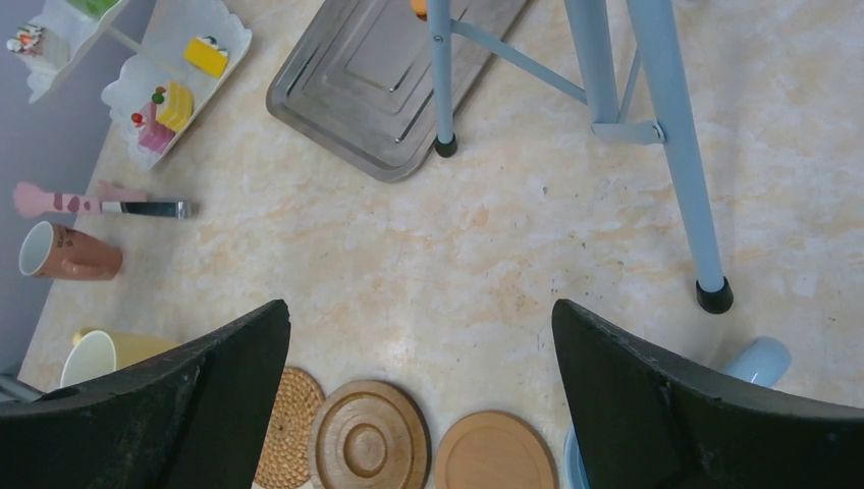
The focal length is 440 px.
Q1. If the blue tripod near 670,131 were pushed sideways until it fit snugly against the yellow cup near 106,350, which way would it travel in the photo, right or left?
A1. left

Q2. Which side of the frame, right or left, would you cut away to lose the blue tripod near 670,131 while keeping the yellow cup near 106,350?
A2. right

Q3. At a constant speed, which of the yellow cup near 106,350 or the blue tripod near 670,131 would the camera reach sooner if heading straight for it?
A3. the blue tripod

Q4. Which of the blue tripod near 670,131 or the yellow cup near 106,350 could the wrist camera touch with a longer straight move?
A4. the yellow cup

